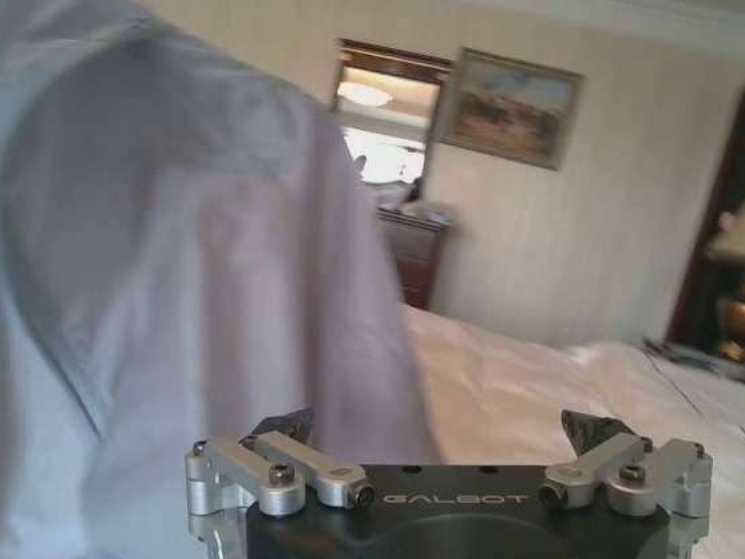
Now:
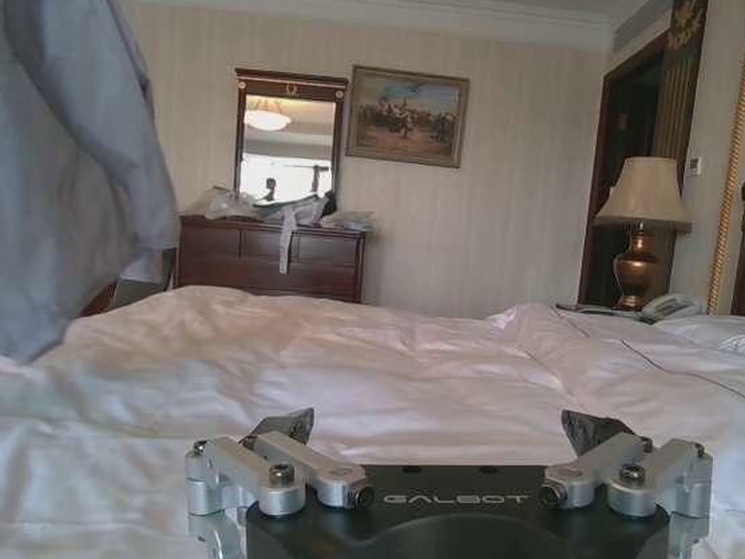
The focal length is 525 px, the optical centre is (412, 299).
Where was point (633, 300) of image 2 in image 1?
[737, 350]
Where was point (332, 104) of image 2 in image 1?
[433, 87]
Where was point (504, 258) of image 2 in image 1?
[591, 274]
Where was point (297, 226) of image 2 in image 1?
[377, 210]
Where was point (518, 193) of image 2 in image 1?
[618, 206]
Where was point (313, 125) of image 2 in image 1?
[412, 105]
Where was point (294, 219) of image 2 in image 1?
[375, 202]
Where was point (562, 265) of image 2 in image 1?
[654, 291]
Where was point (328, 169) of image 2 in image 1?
[420, 152]
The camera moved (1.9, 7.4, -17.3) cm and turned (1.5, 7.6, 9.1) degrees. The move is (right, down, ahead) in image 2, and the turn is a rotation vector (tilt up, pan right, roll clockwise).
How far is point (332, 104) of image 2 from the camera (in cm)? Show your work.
In image 1: (433, 87)
Lens distortion: small
With the camera's turn undone = (433, 87) rotated by (-1.5, -7.6, -9.1) degrees = (331, 106)
Disparity in y = 106 - 104 = 2 px, too small to triangulate
Estimated depth ≈ 360.9 cm
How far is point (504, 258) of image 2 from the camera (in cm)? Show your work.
In image 1: (591, 274)
Lens distortion: small
With the camera's turn undone = (591, 274) rotated by (-1.5, -7.6, -9.1) degrees = (511, 267)
Disparity in y = 267 - 258 = 9 px, too small to triangulate
Estimated depth ≈ 383.7 cm
